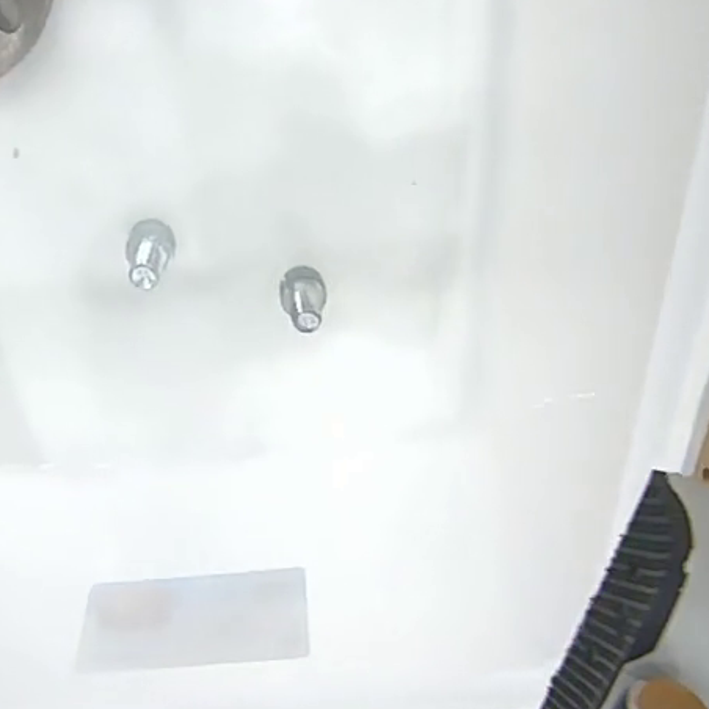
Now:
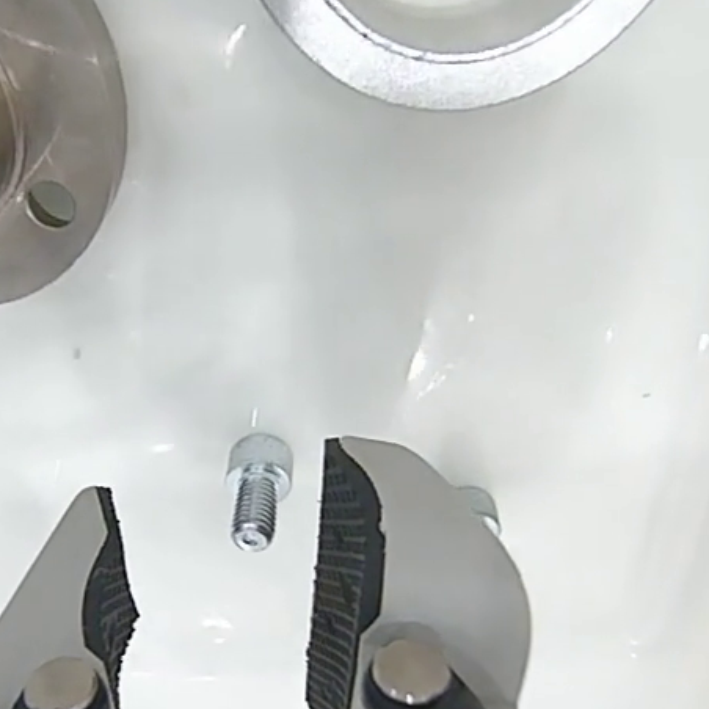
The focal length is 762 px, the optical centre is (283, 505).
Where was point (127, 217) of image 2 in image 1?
[54, 37]
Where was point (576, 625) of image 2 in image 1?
[401, 403]
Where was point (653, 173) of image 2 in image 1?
[392, 8]
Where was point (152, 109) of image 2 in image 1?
out of view
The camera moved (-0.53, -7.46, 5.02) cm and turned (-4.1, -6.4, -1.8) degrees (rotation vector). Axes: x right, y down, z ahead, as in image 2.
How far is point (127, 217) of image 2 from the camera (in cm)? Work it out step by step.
Same point in image 1: (54, 37)
Lens distortion: too large to triangulate
Estimated depth: about 11.4 cm
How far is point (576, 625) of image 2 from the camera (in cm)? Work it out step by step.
Same point in image 1: (401, 403)
Lens distortion: small
Corrected for the turn = (401, 403) rotated by (4.1, 6.4, 1.8) degrees = (496, 349)
Parallax in y = 349 - 625 = -276 px
Pixels from centre = 349 - 505 = -156 px
Depth = (focal length * move down - pixels from centre * move ahead) / parallax = (762 * (-7.46) - (-156) * 5.02) / (-276) = (-5684.52 - (-783.12)) / (-276) = -4901.4 / (-276) = 17.8 cm
